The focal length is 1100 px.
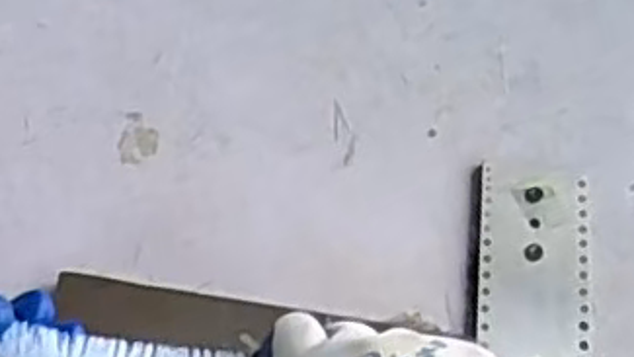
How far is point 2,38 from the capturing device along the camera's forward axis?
0.532 meters

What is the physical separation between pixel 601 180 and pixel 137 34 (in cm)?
23.5

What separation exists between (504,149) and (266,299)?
0.142 meters

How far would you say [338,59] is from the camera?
21.63 inches

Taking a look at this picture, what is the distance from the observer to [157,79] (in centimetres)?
53.2

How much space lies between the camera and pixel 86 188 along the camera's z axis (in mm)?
498

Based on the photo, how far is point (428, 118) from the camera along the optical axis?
0.540m

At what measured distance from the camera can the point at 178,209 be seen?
0.502 meters

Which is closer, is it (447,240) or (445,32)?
(447,240)

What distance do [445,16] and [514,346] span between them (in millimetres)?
181

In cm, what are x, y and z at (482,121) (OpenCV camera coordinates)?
(8.0, -2.7, 54.1)

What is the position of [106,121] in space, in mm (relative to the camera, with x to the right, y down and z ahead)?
(-100, -27, 517)

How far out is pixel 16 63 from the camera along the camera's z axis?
0.527m

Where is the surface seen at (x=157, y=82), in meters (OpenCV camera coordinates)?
(-0.078, -0.047, 0.531)

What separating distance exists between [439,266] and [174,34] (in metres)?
0.174

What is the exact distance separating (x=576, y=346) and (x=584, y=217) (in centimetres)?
6.3

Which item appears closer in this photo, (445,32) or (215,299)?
(215,299)

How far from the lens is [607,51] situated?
57.3 cm

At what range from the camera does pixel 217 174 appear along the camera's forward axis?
513mm

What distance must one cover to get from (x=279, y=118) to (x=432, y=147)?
0.074 meters
